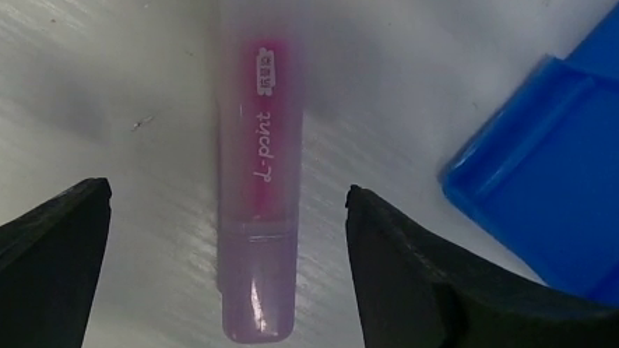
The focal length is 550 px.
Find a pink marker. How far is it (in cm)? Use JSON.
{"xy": [263, 0], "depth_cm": 14.8}
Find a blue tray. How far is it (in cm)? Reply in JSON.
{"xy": [576, 175], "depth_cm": 15.0}
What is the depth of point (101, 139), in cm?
16.6
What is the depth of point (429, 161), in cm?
18.2
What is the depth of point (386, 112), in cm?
17.4
